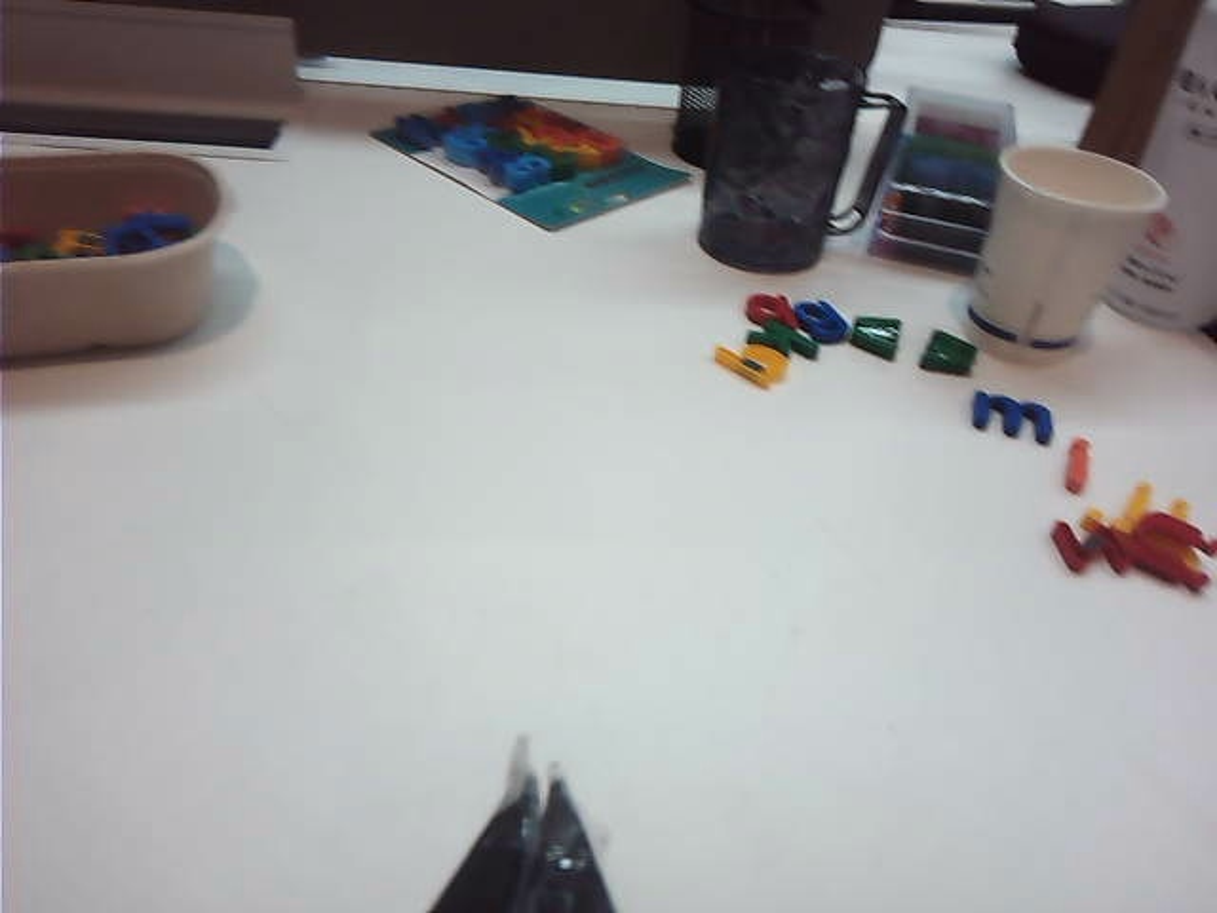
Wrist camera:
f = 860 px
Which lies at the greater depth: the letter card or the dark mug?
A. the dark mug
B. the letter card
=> B
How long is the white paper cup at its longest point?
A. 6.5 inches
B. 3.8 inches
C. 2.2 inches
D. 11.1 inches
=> B
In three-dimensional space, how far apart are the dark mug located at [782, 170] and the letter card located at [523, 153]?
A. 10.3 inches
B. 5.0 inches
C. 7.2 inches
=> C
